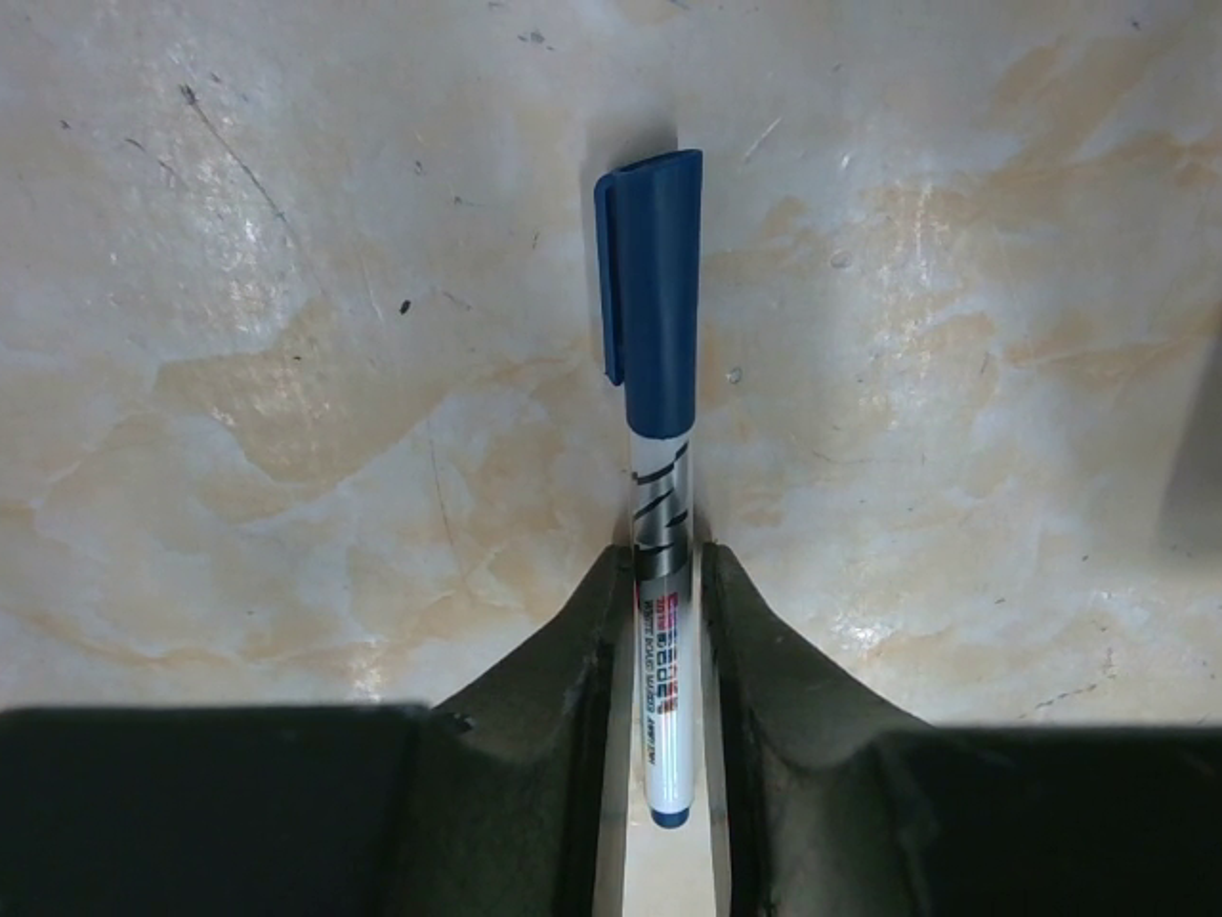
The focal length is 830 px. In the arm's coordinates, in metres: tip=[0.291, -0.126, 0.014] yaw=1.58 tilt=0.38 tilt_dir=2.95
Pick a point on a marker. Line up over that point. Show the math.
Marker: at (646, 195)
Where the gripper would land: (668, 565)
Offset right in the picture ≈ -0.004 m
Offset up in the picture ≈ 0.066 m
Picture right, in the arm's axes = (cos(yaw), sin(yaw)) = (cos(1.58), sin(1.58)) = (-0.009, 1.000)
Picture up, in the arm's axes = (-sin(yaw), cos(yaw)) = (-1.000, -0.009)
Move = offset right * picture right + offset up * picture up = -0.004 * (-0.009, 1.000) + 0.066 * (-1.000, -0.009) = (-0.066, -0.005) m
Goal = tip + move = (0.291, -0.126) + (-0.066, -0.005) = (0.225, -0.131) m
Length of the move = sqrt((-0.066)^2 + (-0.005)^2) = 0.066 m
Lined up already (within 0.02 m)? 0.066 >= 0.02, so no
